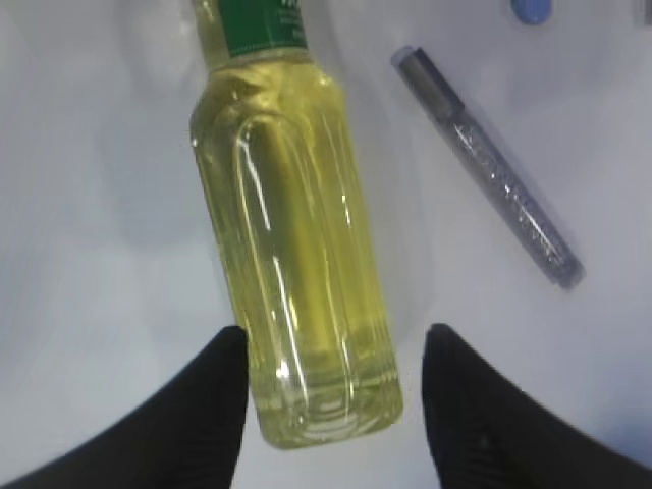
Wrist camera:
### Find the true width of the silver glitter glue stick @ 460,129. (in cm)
~1.6 centimetres

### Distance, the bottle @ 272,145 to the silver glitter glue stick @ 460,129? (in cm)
~9.2 centimetres

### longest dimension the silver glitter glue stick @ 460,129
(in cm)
~13.5 centimetres

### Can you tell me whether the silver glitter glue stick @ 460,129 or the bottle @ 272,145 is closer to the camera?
the bottle

